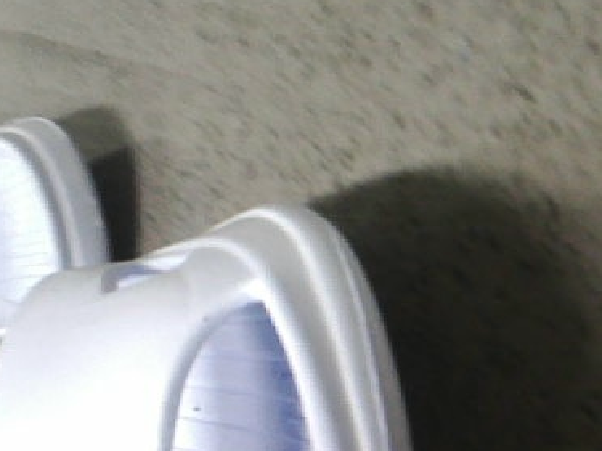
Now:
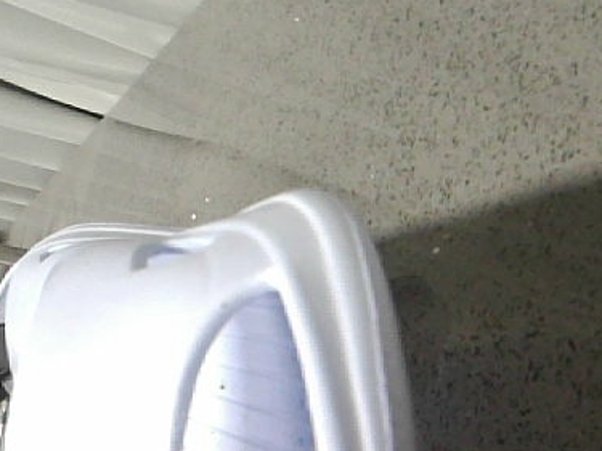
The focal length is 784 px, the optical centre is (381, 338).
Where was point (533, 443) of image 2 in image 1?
hidden
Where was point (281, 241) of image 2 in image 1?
moved
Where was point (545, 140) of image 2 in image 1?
out of view
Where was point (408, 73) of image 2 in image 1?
out of view
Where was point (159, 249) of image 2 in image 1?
moved
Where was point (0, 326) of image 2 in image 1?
out of view
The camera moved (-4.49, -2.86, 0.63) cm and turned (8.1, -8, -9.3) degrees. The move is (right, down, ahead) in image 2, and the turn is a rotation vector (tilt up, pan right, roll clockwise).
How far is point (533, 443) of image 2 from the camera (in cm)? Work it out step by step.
Match in image 1: hidden, so can't triangulate
Estimated depth ≈ 22.4 cm
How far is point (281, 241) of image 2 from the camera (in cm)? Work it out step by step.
Match in image 1: it moved, so can't triangulate
Estimated depth ≈ 12.2 cm
